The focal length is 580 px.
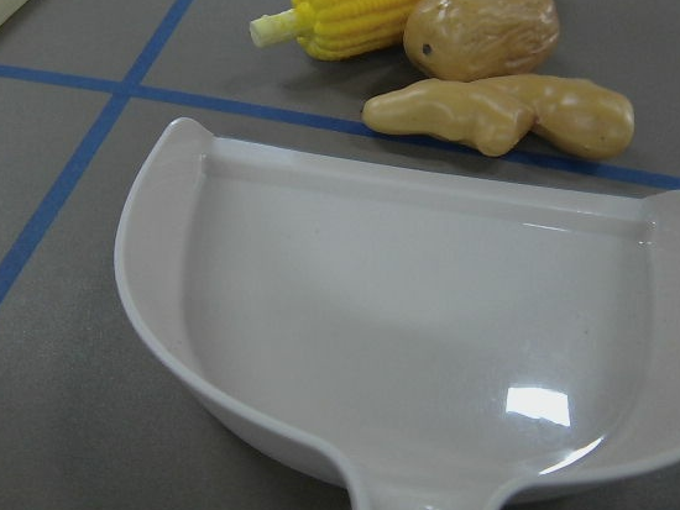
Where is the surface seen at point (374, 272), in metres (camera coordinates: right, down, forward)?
(0.015, 0.007, 0.249)

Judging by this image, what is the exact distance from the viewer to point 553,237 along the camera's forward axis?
0.264m

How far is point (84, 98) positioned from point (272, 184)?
0.120 meters

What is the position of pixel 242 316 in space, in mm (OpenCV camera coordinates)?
(-39, 25, 233)

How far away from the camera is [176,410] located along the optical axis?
210mm

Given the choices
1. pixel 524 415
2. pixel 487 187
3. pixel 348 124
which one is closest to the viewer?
pixel 524 415

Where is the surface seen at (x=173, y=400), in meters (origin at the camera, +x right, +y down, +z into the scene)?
(-0.061, 0.054, 0.212)

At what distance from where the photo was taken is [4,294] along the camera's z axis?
0.235 meters

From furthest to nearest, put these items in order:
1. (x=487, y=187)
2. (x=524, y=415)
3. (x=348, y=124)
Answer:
(x=348, y=124), (x=487, y=187), (x=524, y=415)

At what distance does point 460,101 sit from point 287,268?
0.119 metres

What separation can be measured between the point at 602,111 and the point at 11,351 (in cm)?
28.0

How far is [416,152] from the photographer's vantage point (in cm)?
29.4

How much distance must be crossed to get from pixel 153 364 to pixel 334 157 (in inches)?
5.23

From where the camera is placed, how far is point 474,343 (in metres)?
0.231

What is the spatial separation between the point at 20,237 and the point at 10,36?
6.11 inches

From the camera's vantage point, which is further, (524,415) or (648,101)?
(648,101)

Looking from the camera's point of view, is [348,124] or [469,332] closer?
[469,332]

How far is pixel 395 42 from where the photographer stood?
330mm

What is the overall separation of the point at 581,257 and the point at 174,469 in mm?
190

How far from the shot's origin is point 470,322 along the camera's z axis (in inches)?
9.30

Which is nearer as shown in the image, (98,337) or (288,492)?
(288,492)

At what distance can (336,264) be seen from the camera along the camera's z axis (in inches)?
9.84

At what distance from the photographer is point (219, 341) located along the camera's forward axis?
0.743 ft
